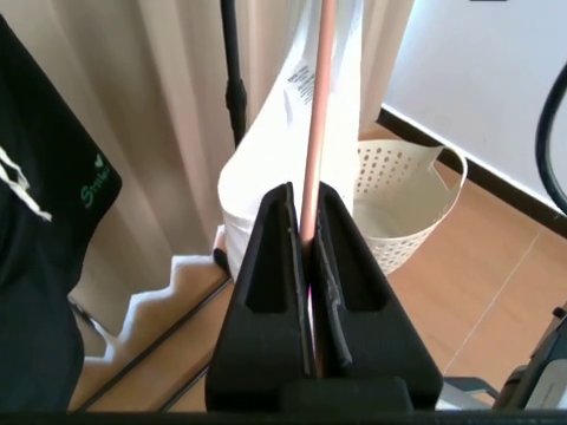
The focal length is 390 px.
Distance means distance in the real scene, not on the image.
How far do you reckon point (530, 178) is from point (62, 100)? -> 159.0 centimetres
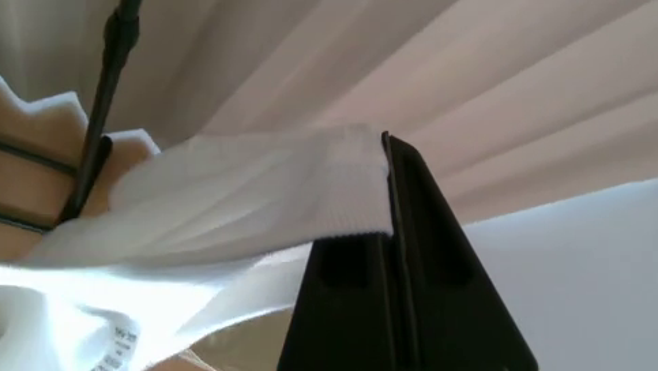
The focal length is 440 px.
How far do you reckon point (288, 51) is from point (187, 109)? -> 40.0 centimetres
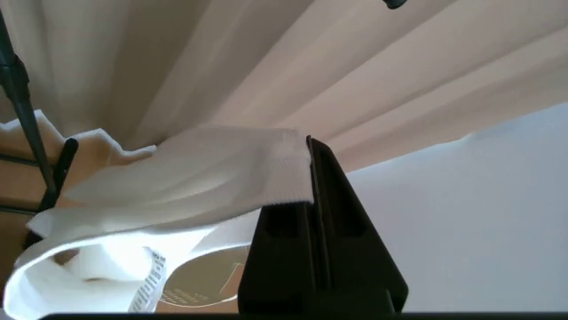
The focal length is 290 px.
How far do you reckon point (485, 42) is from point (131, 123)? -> 101.1 centimetres
